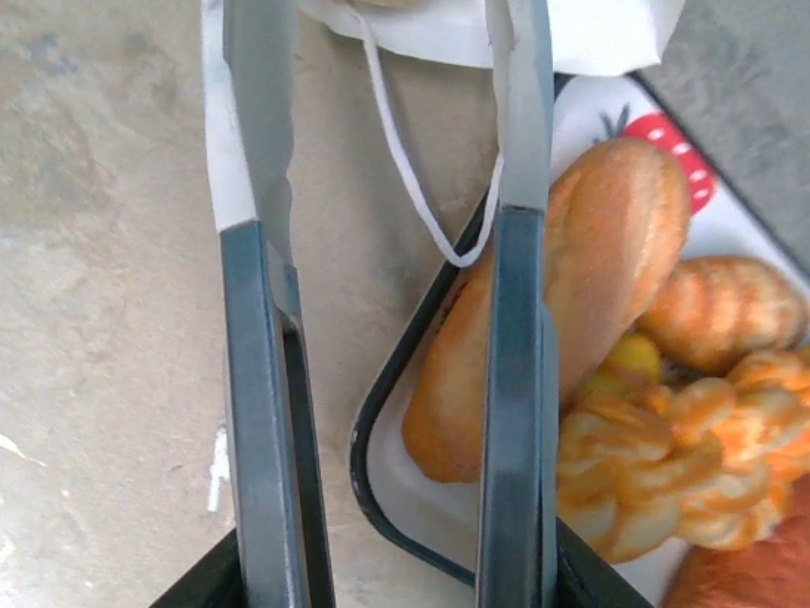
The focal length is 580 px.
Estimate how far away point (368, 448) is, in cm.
24.4
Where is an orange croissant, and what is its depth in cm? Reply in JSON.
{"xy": [720, 309], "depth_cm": 29.6}
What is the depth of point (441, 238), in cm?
26.3
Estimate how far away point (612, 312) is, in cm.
24.2
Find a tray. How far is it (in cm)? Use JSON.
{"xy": [424, 517], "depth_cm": 26.2}
